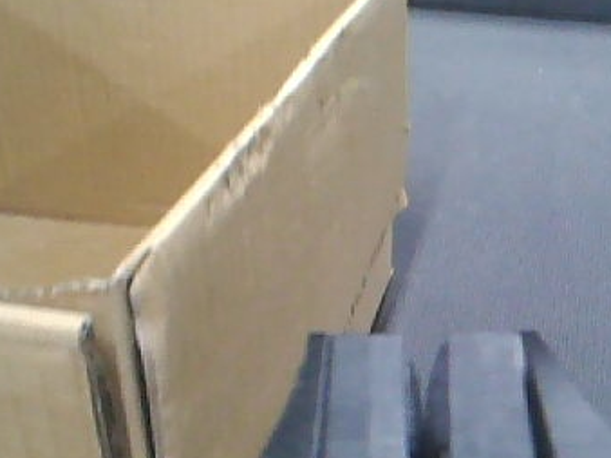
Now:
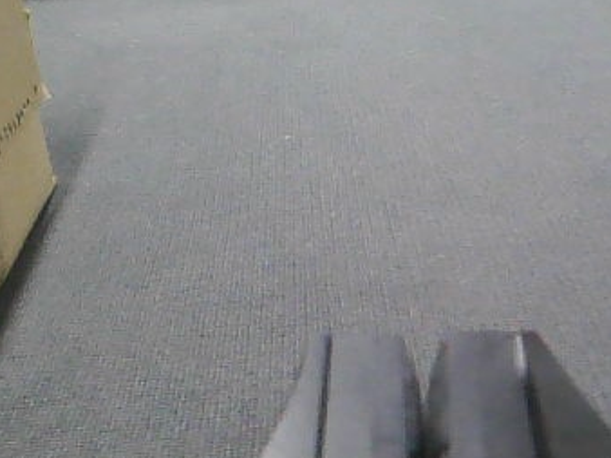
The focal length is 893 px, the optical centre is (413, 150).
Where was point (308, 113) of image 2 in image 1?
out of view
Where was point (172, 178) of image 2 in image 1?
[498, 304]
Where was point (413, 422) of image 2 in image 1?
on the gripper
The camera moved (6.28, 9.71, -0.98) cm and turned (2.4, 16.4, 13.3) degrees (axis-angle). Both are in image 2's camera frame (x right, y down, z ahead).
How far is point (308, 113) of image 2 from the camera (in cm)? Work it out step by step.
Match in image 1: out of view, so can't triangulate
Depth ≈ 59.2 cm
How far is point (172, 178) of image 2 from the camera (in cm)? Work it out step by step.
Match in image 1: (498, 304)
Lens distortion: small
With the camera's turn undone = (498, 304) rotated by (-2.4, -16.4, -13.3) degrees = (281, 350)
Disparity in y = 350 - 178 = 172 px
Pixels from centre = 350 - 150 = 200 px
Depth = (focal length × move down - pixels from centre × move ahead) / disparity = (893 × 9.71 - 200 × (-0.98)) / 172 = (8671.03 - (-196)) / 172 = 8867.03 / 172 = 51.6 cm
